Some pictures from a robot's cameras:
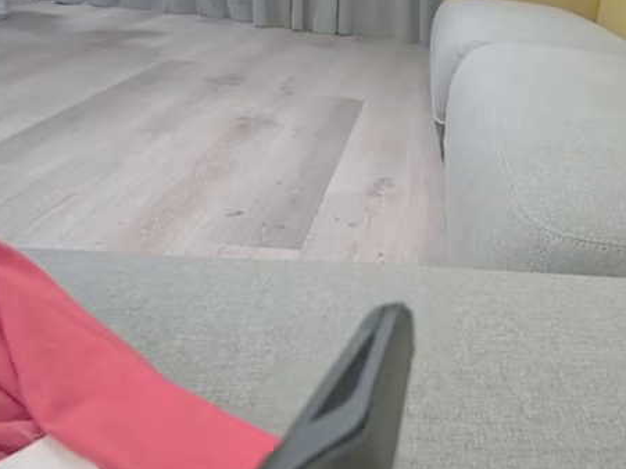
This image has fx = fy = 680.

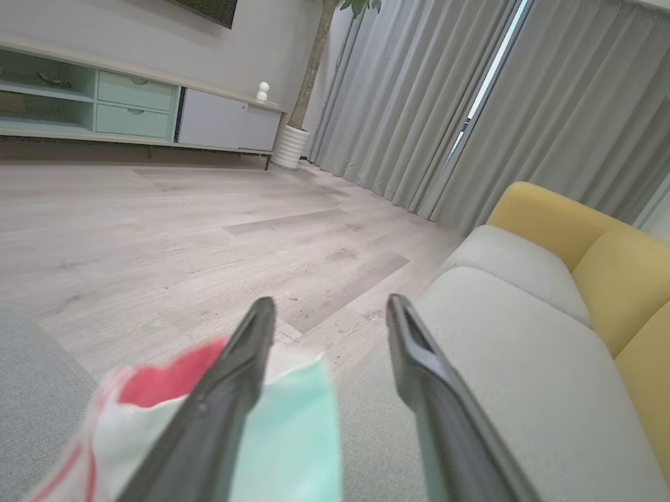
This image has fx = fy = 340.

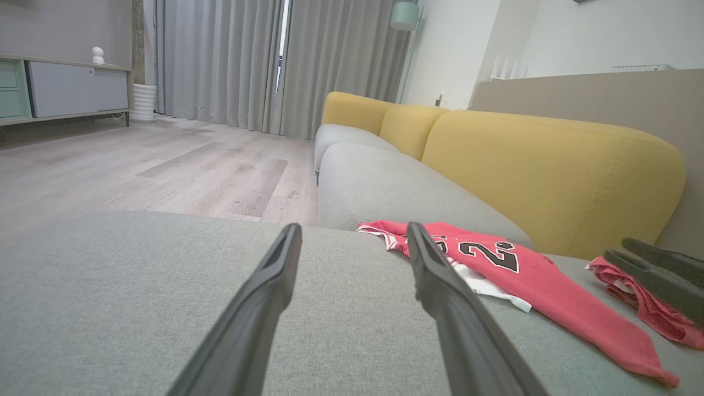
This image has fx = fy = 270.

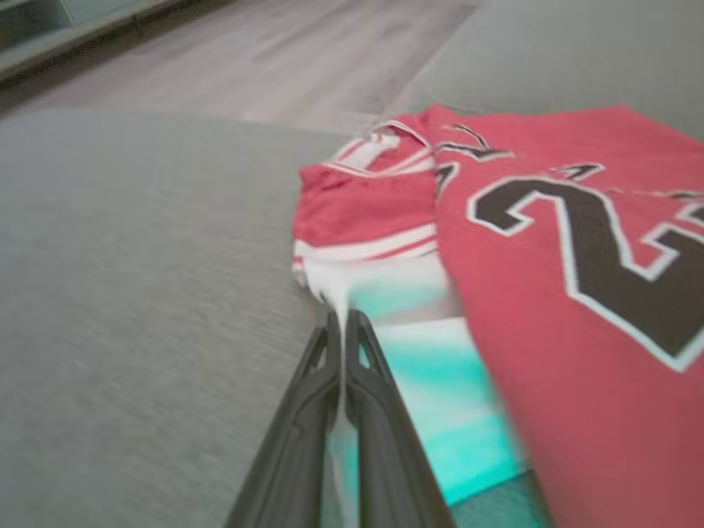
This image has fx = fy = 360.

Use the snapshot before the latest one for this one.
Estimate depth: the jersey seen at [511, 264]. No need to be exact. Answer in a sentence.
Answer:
It's 0.4m away.
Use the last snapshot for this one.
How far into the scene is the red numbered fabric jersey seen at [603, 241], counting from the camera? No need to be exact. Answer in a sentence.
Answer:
The red numbered fabric jersey seen at [603, 241] sits about 0.1m away.
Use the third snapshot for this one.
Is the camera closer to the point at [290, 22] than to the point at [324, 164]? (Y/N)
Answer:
N
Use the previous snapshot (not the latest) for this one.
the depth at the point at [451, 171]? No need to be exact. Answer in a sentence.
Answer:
It's about 1.3m away.
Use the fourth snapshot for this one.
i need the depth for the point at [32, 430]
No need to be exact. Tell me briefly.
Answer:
Estimated at 0.1m.
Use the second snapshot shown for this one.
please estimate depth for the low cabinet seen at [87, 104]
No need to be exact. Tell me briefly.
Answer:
Estimated at 1.6m.
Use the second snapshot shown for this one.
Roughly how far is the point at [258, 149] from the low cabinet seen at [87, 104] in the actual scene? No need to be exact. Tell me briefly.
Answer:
Approximately 1.2m.
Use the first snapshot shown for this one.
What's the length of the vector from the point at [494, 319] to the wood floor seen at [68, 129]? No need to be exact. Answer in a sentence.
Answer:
The distance is about 1.7m.
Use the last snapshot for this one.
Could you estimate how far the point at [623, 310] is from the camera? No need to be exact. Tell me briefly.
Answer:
Somewhere near 0.1m.
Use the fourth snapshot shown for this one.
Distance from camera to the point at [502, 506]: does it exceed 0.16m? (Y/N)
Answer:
N
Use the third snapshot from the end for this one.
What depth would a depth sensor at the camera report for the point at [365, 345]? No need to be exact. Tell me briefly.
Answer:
Around 1.2m.
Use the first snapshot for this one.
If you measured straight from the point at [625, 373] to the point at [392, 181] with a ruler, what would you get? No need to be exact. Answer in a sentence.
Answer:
I get 1.4m.
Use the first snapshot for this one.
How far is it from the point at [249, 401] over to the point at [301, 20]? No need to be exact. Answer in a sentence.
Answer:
That's roughly 3.5m.
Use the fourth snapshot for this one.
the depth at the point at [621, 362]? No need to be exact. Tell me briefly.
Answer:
Depth: 0.1m.
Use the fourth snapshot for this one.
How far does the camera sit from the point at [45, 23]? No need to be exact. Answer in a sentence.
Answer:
It's roughly 1.6m from the lens.
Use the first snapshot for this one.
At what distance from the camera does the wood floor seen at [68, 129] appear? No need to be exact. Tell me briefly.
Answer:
Maybe 1.9m.
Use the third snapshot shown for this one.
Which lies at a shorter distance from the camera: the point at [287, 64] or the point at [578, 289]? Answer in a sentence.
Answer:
The point at [578, 289] sits closer.
